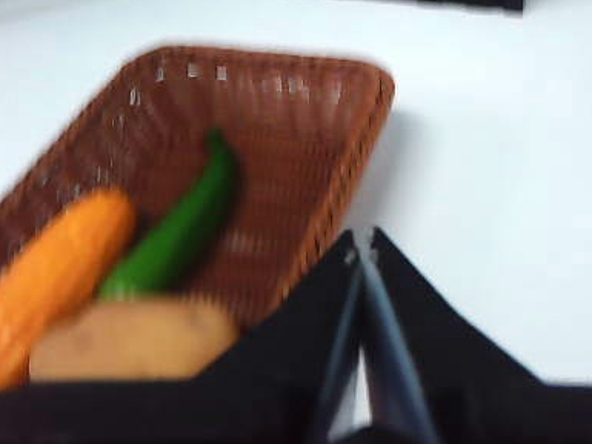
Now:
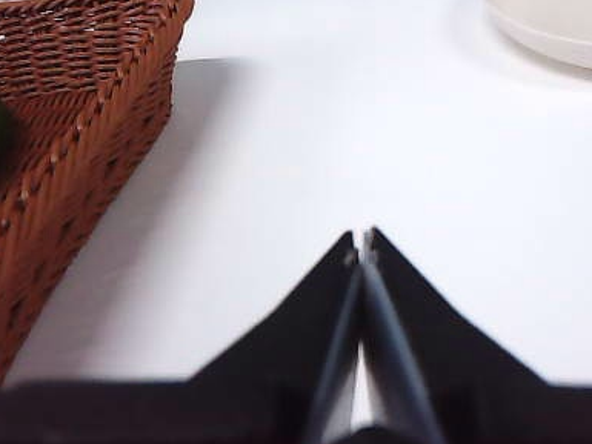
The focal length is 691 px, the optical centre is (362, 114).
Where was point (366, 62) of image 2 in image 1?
[531, 146]
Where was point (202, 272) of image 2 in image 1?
hidden
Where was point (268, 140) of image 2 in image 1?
[442, 220]
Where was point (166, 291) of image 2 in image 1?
hidden
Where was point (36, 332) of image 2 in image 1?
hidden
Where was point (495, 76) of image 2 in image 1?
out of view
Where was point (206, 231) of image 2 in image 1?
hidden
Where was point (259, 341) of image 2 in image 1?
on the gripper
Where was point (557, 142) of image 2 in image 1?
out of view
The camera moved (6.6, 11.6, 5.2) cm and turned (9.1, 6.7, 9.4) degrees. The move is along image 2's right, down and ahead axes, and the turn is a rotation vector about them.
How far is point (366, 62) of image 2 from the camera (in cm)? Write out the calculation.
Match in image 1: (531, 146)
Lens distortion: small
With the camera's turn undone = (531, 146) rotated by (-9.1, -6.7, -9.4) degrees = (462, 234)
Shift in y = 234 - 62 = 172 px
Pixels from centre = 234 - 114 = 120 px
Depth = (focal length * move down - pixels from centre * move ahead) / shift = (691 * 11.6 - 120 * 5.2) / 172 = (8015.6 - 624) / 172 = 7391.6 / 172 = 43.0 cm
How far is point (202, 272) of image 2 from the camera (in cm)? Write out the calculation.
Match in image 1: hidden, so can't triangulate
Depth by eye: about 29.1 cm
